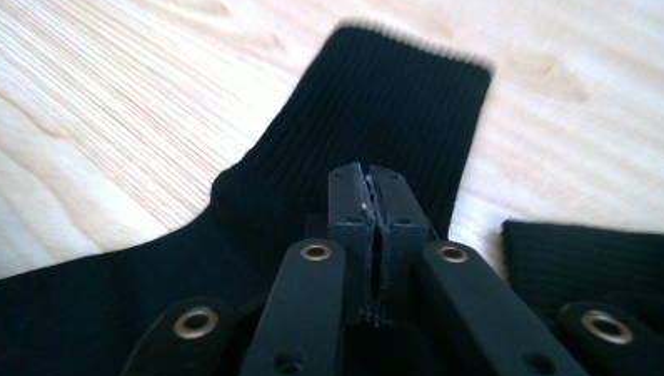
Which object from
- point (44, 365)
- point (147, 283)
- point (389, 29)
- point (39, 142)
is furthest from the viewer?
point (389, 29)

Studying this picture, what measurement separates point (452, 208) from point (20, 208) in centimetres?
15.9

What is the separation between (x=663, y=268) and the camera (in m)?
0.103

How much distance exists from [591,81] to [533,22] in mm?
42

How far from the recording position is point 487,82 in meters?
0.163

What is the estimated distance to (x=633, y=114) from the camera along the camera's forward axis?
15.8 centimetres

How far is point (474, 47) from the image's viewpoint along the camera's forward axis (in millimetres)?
173

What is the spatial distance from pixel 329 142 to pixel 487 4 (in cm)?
12.2

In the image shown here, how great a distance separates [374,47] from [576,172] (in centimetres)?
10.2

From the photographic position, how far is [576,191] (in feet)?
0.464

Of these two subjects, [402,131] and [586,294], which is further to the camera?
[402,131]

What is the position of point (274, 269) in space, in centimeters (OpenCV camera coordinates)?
(-1.7, 2.4, 10.5)

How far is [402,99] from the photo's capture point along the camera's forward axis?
0.512 feet

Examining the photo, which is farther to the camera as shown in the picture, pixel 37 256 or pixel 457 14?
pixel 457 14

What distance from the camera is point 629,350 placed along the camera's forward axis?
5.2cm

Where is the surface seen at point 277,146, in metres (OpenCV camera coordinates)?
(-0.022, -0.017, 0.146)

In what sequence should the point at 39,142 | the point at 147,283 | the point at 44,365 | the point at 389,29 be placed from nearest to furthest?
the point at 44,365 → the point at 147,283 → the point at 39,142 → the point at 389,29

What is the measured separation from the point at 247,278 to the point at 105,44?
13.8cm

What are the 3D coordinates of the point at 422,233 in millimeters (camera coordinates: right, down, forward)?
(19, 10, 77)

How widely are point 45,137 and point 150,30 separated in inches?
2.65

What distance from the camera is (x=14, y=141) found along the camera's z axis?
0.473ft

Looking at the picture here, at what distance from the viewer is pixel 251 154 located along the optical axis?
0.472ft

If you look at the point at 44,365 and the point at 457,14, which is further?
the point at 457,14
